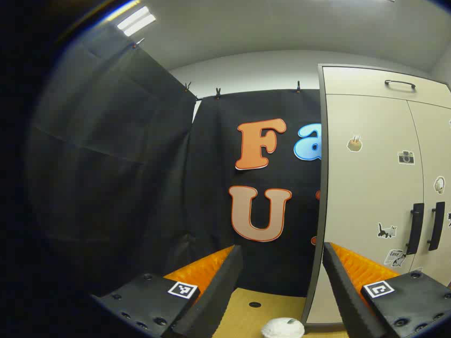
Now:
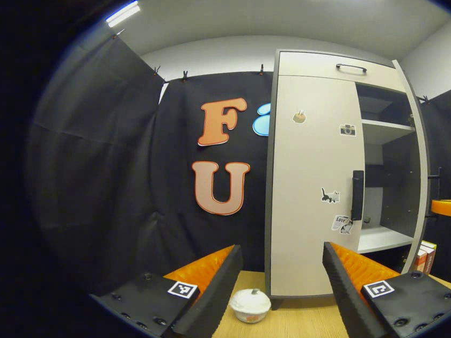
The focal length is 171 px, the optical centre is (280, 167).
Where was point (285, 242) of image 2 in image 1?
hidden
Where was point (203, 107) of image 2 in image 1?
[239, 127]
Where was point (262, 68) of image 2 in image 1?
[298, 85]
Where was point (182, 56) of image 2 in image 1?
[213, 72]
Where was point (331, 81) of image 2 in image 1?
[382, 100]
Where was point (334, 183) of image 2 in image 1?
[392, 216]
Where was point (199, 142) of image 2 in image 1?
[237, 166]
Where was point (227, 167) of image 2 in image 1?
[267, 193]
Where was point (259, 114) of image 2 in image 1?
[299, 136]
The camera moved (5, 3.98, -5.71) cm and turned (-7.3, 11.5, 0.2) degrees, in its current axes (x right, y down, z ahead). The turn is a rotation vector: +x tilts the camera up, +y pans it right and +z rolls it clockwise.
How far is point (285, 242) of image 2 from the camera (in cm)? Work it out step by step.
Same point in image 1: hidden, so can't triangulate
Estimated depth ≈ 44.2 cm
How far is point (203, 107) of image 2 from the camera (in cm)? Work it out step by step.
Same point in image 1: (239, 127)
Lens distortion: too large to triangulate
Estimated depth ≈ 91.7 cm
